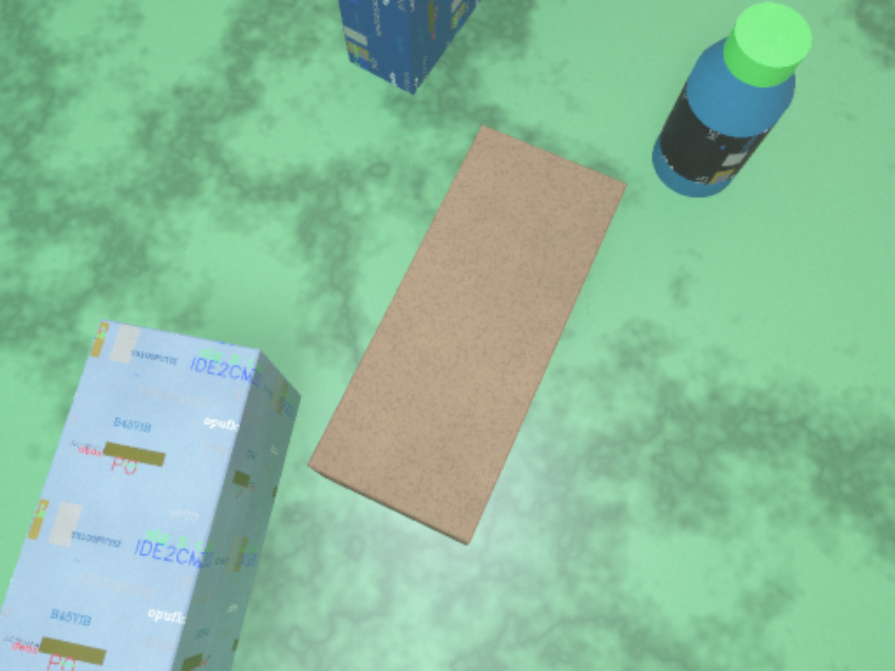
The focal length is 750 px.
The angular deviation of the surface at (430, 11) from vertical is 0°.
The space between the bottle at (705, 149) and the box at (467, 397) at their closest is 4.1 centimeters.
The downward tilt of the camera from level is 74°.
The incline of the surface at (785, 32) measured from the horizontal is 0°.
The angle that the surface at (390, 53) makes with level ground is 90°.
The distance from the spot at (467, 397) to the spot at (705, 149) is 16.0 centimeters.
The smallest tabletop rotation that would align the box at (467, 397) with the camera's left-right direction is 65°.
